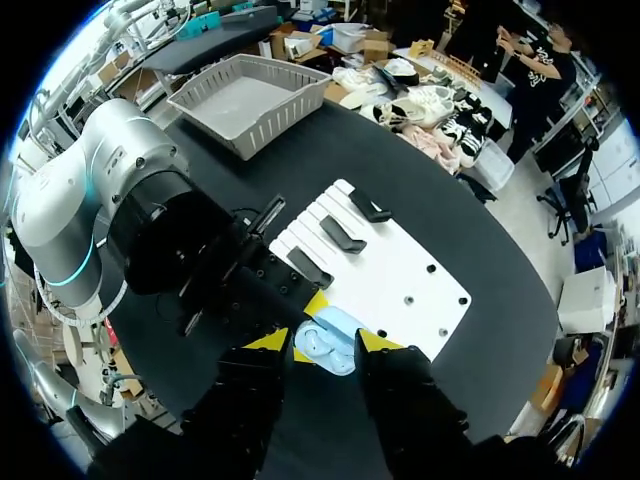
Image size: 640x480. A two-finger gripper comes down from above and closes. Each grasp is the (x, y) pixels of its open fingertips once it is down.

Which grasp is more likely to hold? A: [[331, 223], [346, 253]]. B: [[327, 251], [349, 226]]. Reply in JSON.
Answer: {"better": "B", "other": "too_narrow"}

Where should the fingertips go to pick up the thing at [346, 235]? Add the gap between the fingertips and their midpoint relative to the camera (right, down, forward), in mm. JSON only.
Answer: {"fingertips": [[329, 250], [349, 229]], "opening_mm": 42, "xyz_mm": [22, -16, 291]}

